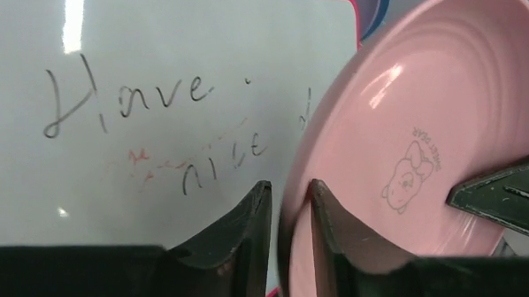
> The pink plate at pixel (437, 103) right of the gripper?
yes
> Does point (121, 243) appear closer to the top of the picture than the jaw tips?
No.
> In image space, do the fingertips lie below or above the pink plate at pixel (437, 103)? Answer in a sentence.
The fingertips appear below the pink plate at pixel (437, 103) in the image.
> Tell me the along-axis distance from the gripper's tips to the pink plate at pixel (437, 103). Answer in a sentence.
The forward distance from the fingertips along the gripper's pointing direction to the pink plate at pixel (437, 103) is 0.062m.
